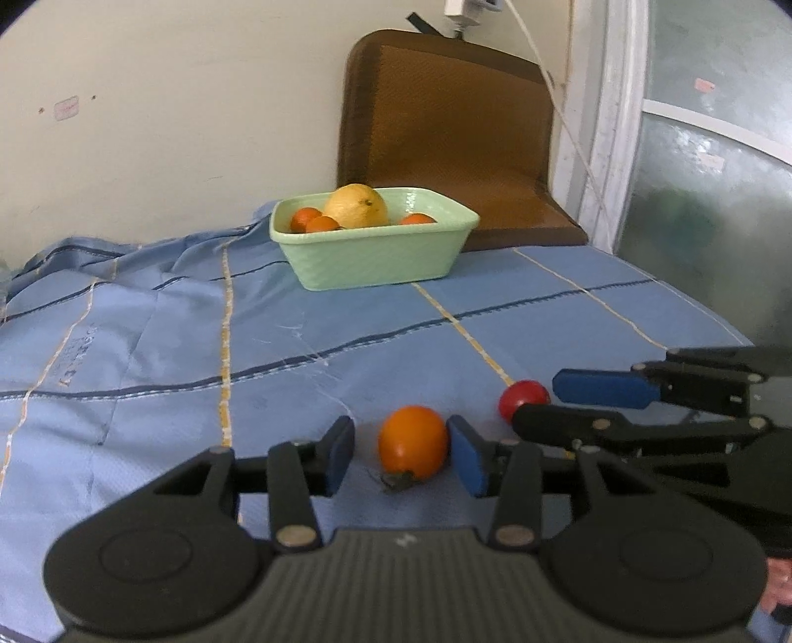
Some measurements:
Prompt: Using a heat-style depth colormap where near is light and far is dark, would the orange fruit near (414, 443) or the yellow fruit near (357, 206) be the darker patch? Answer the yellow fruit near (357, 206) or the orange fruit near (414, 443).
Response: the yellow fruit

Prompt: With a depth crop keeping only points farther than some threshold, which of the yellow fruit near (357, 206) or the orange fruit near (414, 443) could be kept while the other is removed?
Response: the yellow fruit

